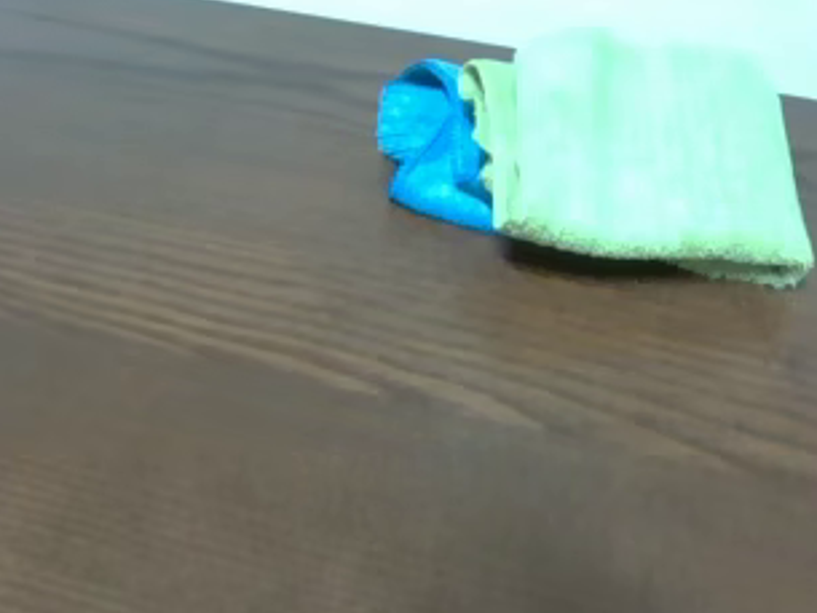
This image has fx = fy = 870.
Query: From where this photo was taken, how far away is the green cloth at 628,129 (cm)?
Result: 38.9 cm.
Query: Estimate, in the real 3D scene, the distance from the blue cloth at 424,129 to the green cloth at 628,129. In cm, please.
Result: 10.5 cm.
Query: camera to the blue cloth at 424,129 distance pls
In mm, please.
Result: 435 mm.
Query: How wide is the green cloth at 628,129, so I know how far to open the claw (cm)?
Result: 14.4 cm.
